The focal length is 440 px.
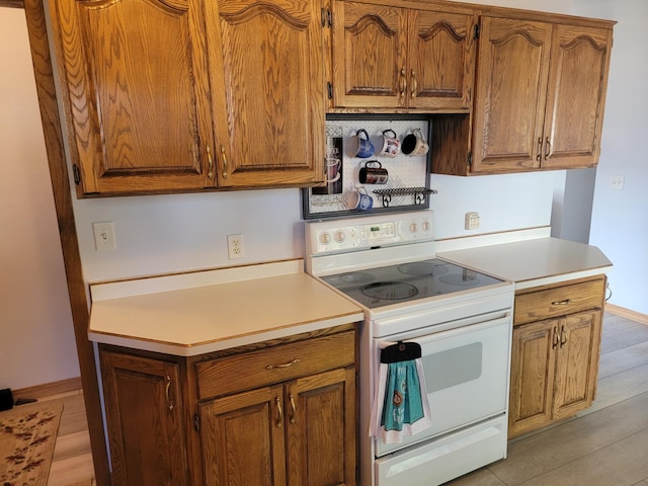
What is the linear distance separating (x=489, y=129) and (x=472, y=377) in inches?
46.2

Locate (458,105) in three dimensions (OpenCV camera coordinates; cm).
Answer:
(62, -64, 206)

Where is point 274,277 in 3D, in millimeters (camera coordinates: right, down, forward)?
(-235, 167, 2119)

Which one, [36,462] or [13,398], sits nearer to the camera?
[36,462]

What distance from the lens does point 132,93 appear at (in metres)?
1.49

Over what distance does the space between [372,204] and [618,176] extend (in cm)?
268

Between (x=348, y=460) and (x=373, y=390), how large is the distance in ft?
1.13

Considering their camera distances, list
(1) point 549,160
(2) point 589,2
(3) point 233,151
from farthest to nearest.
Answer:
(2) point 589,2
(1) point 549,160
(3) point 233,151

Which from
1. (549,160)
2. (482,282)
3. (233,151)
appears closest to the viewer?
(233,151)

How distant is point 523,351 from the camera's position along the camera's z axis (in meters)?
2.13

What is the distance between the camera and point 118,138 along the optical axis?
1502 millimetres

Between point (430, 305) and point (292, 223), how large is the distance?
0.77 m

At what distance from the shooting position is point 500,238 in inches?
107

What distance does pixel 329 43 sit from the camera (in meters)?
1.75

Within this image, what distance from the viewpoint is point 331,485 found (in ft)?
5.98

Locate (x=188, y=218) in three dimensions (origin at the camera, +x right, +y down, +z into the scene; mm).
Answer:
(-597, -110, 1956)

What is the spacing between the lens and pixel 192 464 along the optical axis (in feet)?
5.16

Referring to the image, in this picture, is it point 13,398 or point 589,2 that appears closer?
point 13,398

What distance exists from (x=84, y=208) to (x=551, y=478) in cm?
239

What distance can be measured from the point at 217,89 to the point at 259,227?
694 millimetres

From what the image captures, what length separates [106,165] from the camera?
1501mm

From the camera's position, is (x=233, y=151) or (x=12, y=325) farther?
(x=12, y=325)

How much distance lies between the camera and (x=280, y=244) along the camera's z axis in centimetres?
215
